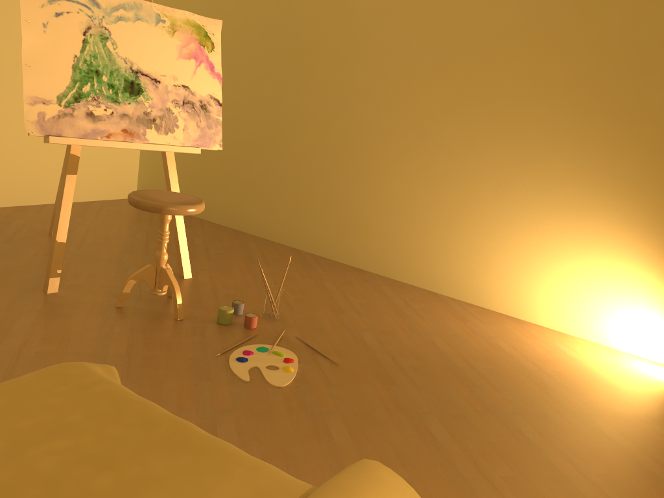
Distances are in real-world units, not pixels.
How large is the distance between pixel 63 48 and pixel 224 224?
220cm

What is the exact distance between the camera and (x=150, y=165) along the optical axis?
197 inches

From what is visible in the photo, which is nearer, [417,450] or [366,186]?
[417,450]

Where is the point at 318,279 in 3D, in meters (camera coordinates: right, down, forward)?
(-0.09, 0.19, 3.71)

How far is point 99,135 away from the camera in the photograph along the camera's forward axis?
110 inches

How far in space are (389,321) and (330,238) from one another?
120cm

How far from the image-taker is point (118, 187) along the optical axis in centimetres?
496

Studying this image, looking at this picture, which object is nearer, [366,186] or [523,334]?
[523,334]

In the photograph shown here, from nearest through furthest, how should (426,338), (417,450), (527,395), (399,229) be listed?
1. (417,450)
2. (527,395)
3. (426,338)
4. (399,229)

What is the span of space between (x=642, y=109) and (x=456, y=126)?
1035 mm

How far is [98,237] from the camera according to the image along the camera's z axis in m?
3.78

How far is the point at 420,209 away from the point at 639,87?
1.43 meters

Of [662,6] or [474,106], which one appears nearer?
[662,6]

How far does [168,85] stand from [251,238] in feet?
5.30

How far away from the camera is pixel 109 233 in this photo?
12.8 feet

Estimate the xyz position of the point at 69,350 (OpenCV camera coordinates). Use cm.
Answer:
(-103, 40, 225)

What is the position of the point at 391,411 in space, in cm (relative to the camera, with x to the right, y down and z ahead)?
(23, 62, 221)

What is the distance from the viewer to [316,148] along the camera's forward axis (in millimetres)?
4174

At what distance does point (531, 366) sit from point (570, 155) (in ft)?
4.18

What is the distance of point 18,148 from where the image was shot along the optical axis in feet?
13.4

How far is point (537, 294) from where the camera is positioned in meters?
3.53

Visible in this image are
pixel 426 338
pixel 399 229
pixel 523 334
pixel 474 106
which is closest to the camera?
pixel 426 338

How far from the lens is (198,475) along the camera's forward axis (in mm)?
1014
